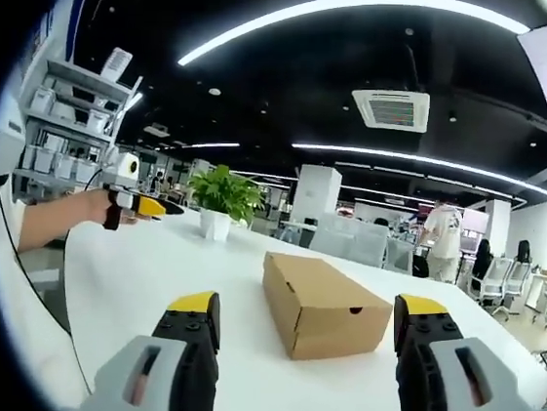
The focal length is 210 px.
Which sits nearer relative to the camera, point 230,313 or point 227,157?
point 230,313

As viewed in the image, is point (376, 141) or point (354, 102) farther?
point (376, 141)

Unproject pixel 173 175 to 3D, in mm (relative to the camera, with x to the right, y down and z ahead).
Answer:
(-2844, -827, 5237)

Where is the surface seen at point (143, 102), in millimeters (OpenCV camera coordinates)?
(-3006, -2260, 3496)

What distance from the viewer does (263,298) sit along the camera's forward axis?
16.90 inches

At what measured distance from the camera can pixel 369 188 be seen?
16.918 ft

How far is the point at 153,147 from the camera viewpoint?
5125 mm

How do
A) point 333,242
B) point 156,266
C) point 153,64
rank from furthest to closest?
point 153,64, point 333,242, point 156,266

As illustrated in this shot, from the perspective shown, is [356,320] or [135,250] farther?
[135,250]

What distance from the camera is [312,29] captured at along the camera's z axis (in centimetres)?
152.1

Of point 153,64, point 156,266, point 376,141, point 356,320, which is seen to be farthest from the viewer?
point 376,141

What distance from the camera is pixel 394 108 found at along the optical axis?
2.023 metres

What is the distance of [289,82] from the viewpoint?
2.530m

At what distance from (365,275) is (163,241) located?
0.800m

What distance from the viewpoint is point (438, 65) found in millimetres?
1258

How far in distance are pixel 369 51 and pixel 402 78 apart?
21.79 inches

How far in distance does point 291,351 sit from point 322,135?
4.027 metres

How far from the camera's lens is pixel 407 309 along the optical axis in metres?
0.073

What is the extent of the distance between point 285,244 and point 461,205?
18.728 feet

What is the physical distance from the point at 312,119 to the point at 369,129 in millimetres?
1013

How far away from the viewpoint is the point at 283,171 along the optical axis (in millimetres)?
5259

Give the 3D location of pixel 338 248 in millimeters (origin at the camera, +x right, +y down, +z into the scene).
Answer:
(387, 260, 1168)

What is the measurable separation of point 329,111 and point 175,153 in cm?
432.9
